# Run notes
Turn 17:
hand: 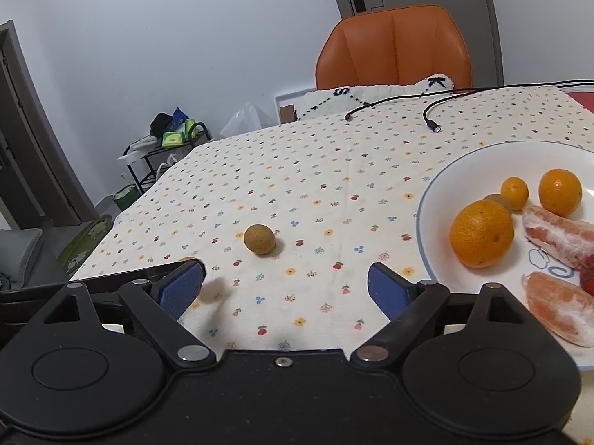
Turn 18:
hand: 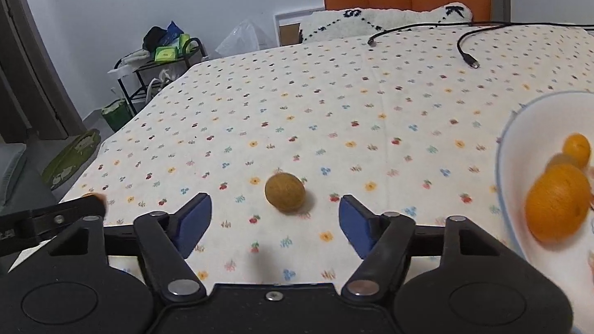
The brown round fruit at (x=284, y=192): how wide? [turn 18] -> 1.2 inches
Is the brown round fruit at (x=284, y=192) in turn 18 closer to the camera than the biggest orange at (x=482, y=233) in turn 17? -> no
